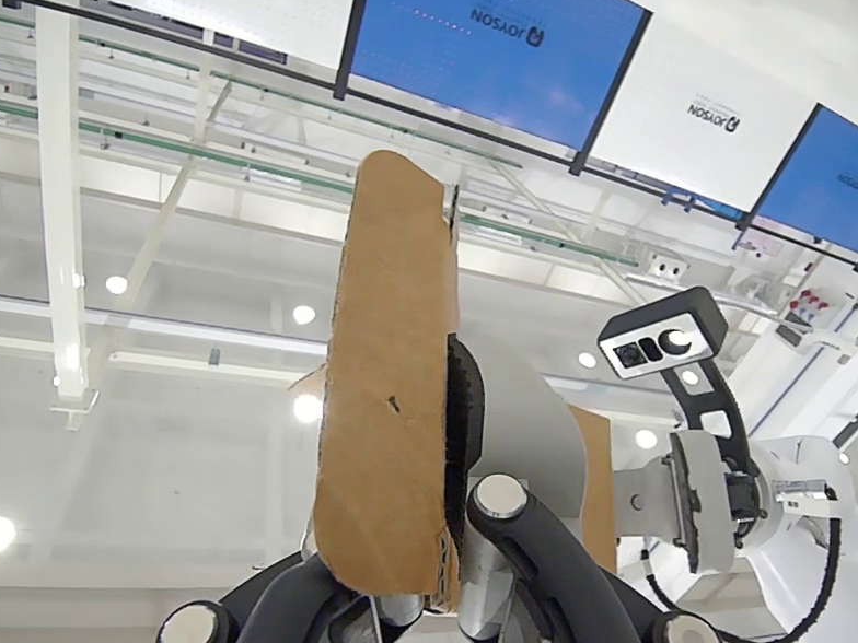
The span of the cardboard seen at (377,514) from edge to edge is 2.0 centimetres.
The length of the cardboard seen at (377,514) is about 8.0 centimetres.
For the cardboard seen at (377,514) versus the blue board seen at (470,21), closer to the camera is the cardboard.
